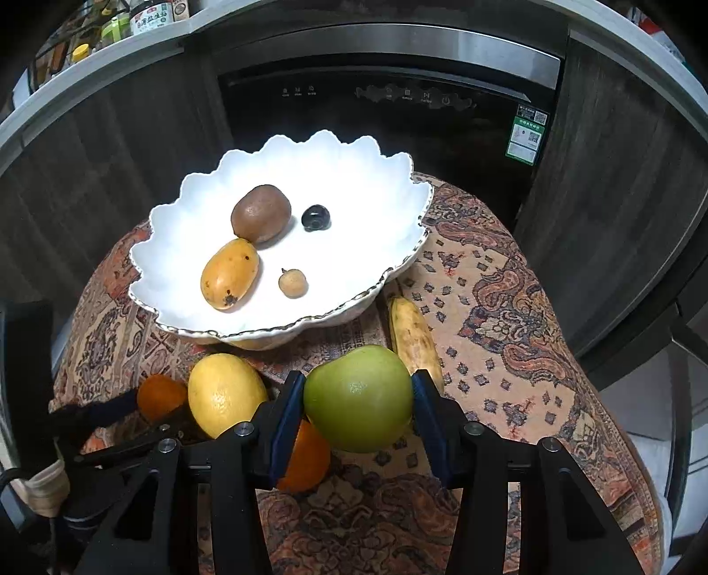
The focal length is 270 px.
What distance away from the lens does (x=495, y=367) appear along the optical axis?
0.19 metres

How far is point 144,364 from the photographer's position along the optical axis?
197 millimetres

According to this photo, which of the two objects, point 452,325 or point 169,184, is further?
point 169,184

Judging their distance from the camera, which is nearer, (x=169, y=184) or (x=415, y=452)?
(x=415, y=452)

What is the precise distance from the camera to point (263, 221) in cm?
24.0

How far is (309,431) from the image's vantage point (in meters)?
0.14

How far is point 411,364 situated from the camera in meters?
0.17

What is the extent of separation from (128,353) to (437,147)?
48.3 centimetres

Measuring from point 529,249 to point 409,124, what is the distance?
0.965ft

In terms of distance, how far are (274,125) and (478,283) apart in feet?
1.53

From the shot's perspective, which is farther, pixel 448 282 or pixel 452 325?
pixel 448 282

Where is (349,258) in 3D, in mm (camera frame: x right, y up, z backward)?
(-7, 43, -250)

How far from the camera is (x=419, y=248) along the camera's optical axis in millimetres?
169

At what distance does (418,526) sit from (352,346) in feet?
0.46

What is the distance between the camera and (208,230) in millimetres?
272

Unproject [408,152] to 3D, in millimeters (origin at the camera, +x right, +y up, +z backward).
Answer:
(81, 243, -382)

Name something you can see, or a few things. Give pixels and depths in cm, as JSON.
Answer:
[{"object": "green apple", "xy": [359, 400], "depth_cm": 9.8}, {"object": "patterned tablecloth", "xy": [496, 283], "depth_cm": 23.2}, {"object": "kiwi", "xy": [261, 213], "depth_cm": 23.7}, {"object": "banana", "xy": [414, 339], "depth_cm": 18.2}, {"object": "white scalloped bowl", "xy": [354, 186], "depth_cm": 28.6}, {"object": "small longan", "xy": [292, 283], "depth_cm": 21.7}]

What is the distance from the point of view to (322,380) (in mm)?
106
